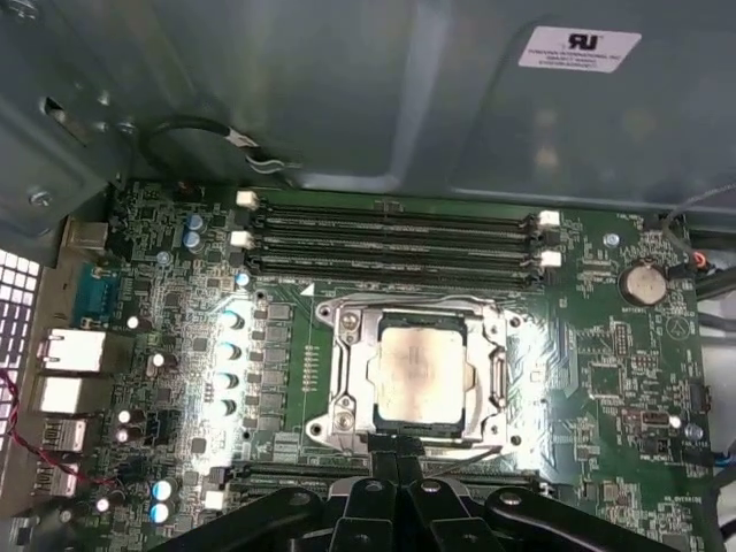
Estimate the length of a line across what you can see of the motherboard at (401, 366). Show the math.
Real size ≈ 28.6 cm
Edge pixels: (124, 366), (702, 366)
Size in the image = 702 − 124 = 578 px
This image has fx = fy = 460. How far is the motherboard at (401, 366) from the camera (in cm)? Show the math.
Distance from the camera = focal length × real size / size in the image = 460 × 28.6 / 578 = 22.8 cm
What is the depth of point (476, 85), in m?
0.154
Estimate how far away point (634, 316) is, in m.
0.232
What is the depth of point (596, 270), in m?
0.236
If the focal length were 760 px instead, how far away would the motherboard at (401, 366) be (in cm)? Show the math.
Distance from the camera = focal length × real size / size in the image = 760 × 28.6 / 578 = 37.6 cm
